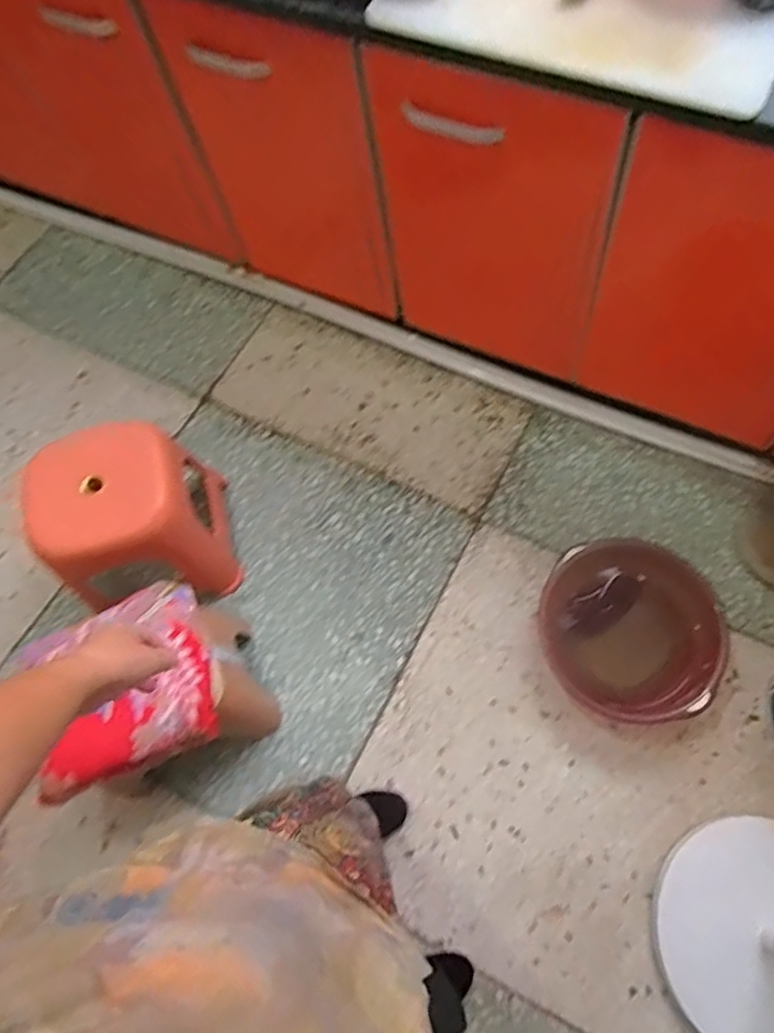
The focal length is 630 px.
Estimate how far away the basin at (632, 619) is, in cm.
122.7
